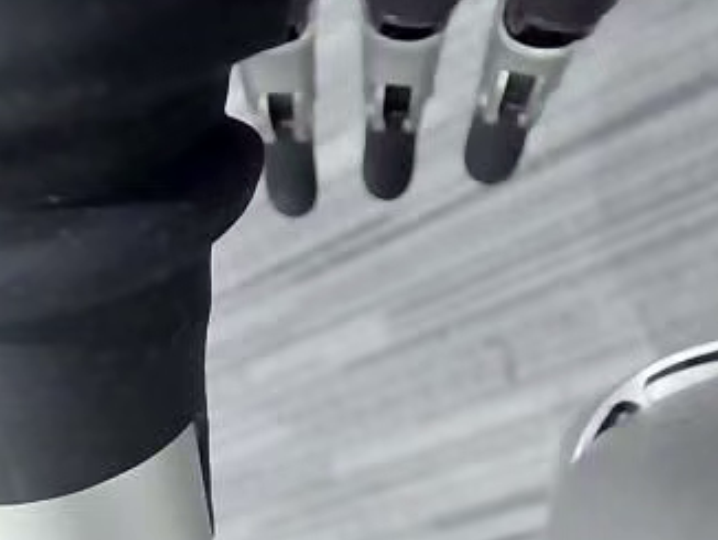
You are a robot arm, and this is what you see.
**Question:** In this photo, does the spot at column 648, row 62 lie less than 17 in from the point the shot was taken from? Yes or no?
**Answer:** No

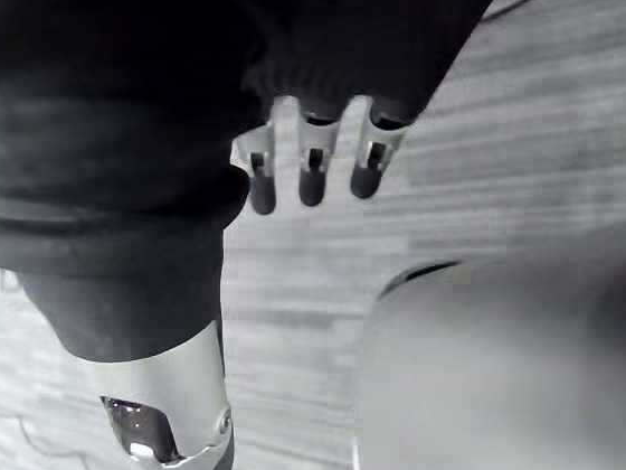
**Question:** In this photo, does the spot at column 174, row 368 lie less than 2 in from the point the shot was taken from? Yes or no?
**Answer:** No

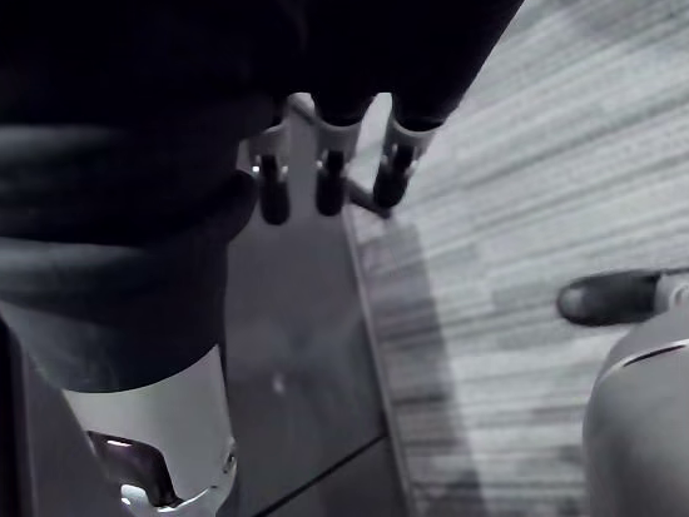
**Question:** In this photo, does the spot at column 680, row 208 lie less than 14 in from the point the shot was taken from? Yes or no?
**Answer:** No

